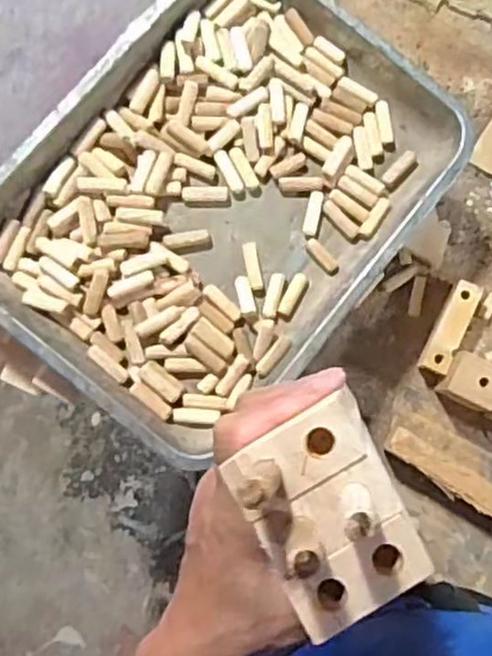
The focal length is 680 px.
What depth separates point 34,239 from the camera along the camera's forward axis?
0.594 metres

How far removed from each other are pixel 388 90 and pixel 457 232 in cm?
17.2

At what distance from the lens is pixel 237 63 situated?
60.1 cm

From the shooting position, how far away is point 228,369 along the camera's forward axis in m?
0.587

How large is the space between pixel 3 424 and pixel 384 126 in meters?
1.080

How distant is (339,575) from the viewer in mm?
258

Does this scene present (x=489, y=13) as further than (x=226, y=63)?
Yes

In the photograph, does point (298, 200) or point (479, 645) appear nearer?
point (479, 645)

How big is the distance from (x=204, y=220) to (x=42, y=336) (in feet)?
0.551

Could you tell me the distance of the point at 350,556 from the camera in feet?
0.848

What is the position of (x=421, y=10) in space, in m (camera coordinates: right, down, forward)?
(0.192, -0.349, 0.714)

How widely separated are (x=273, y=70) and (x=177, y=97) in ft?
0.293

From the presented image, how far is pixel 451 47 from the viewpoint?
0.705 meters

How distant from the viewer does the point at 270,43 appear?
60.3 centimetres

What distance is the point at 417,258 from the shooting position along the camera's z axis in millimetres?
685

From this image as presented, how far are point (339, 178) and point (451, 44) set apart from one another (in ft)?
0.805

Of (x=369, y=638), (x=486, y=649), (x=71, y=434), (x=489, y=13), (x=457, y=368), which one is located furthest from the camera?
(x=71, y=434)

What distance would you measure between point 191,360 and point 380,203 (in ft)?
0.719

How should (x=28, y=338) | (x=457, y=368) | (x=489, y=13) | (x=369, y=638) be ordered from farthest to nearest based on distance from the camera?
(x=489, y=13), (x=457, y=368), (x=28, y=338), (x=369, y=638)

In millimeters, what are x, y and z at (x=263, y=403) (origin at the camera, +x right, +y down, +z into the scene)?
(10, 37, 348)

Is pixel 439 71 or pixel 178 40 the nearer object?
pixel 178 40

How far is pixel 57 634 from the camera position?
4.452 ft

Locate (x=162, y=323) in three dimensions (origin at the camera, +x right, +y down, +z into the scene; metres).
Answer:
(-0.070, -0.005, 0.591)
